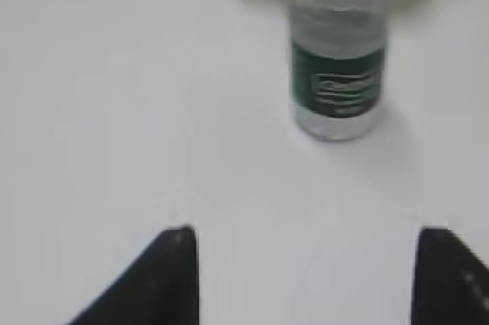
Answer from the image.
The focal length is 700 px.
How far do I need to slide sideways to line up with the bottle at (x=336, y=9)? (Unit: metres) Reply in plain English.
Taken left-right from the claw, the bottle at (x=336, y=9) is located 0.021 m to the right.

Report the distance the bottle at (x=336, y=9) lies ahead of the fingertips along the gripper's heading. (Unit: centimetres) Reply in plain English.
The gripper's remaining advance to be level with the bottle at (x=336, y=9) is 26.3 cm.

